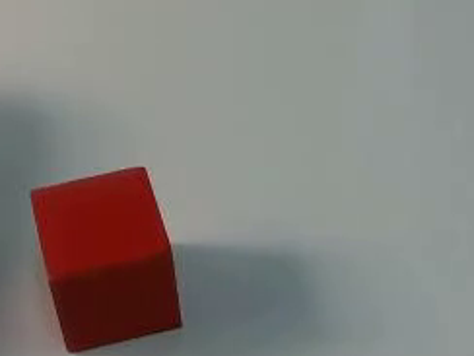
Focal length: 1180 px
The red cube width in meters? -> About 0.049 m
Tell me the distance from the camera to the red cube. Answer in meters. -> About 0.469 m
